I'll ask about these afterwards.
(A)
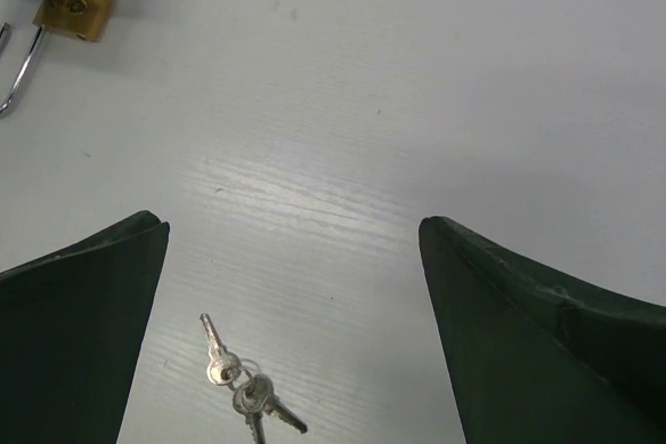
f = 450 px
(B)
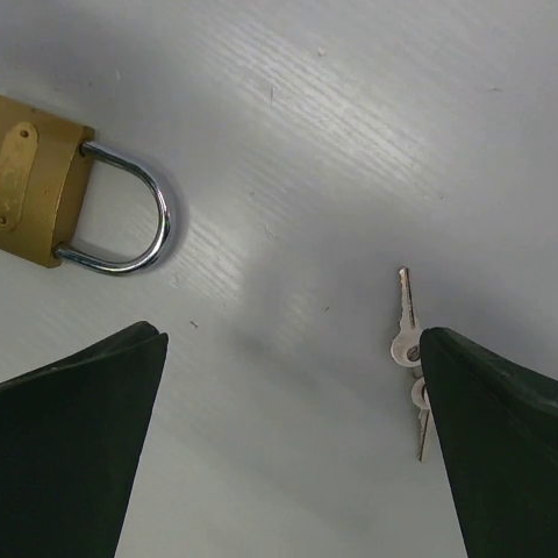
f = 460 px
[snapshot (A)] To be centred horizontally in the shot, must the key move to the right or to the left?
Right.
